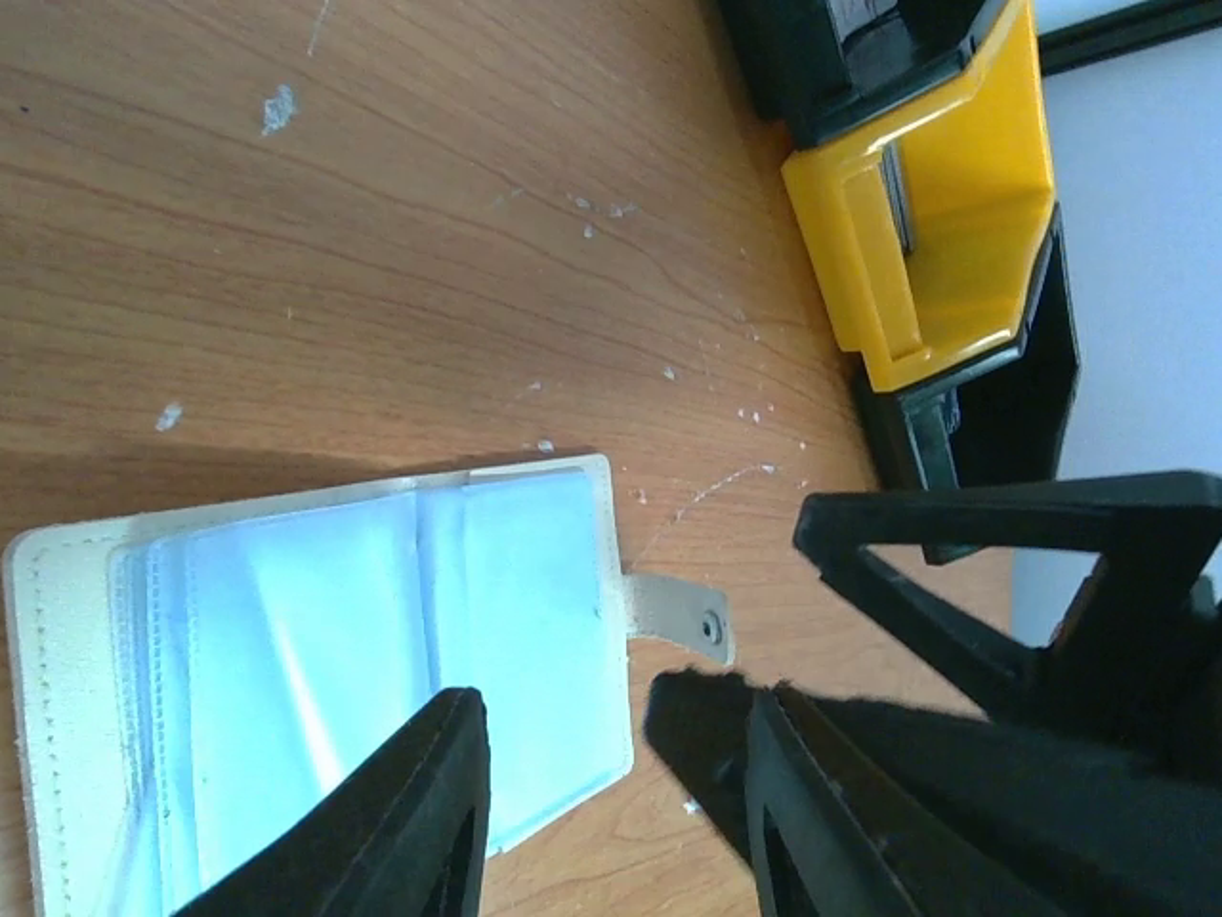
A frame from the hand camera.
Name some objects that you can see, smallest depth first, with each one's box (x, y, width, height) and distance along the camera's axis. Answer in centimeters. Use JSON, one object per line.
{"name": "white wallet", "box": [4, 457, 729, 460], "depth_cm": 14.6}
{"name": "yellow and black bin", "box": [718, 0, 361, 489], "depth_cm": 43.8}

